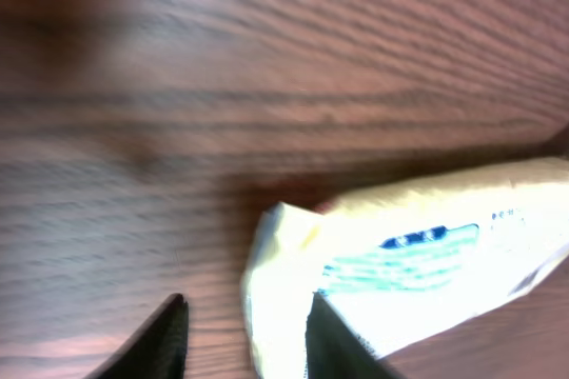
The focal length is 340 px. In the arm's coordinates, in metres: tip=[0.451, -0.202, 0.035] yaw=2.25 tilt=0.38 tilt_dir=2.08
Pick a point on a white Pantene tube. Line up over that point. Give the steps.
White Pantene tube: at (482, 241)
Where the gripper would land: (198, 230)
Offset right in the picture ≈ 0.108 m
Offset up in the picture ≈ -0.008 m
Picture right, in the arm's axes = (cos(yaw), sin(yaw)) = (cos(2.25), sin(2.25)) = (-0.628, 0.778)
Picture up, in the arm's axes = (-sin(yaw), cos(yaw)) = (-0.778, -0.628)
Move = offset right × picture right + offset up × picture up = 0.108 × (-0.628, 0.778) + (-0.008) × (-0.778, -0.628) = (-0.062, 0.089) m
New position = tip + move = (0.451, -0.202) + (-0.062, 0.089) = (0.389, -0.113) m
Distance to move = √((-0.062)² + 0.089²) = 0.108 m
Lined up already (within 0.02 m)? 0.108 ≥ 0.02, so no
